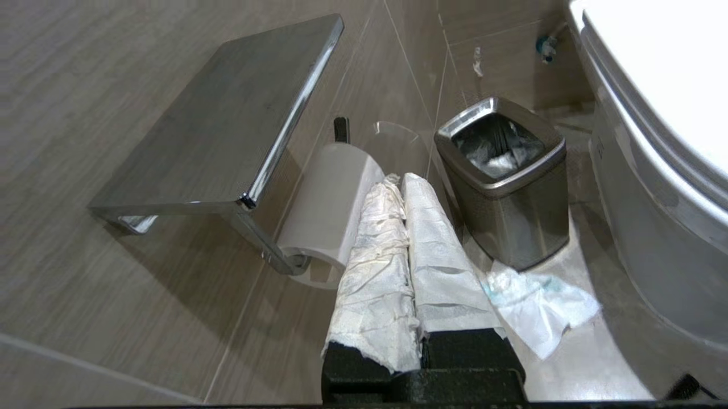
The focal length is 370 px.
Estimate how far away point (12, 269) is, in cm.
16.6
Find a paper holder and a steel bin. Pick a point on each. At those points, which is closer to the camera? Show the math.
Paper holder: at (228, 125), depth ≈ 20.4 cm
Steel bin: at (503, 188), depth ≈ 64.7 cm
Comparison: 20.4 < 64.7
Closer to the camera: paper holder
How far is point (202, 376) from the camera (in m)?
0.25
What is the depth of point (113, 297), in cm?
20.5
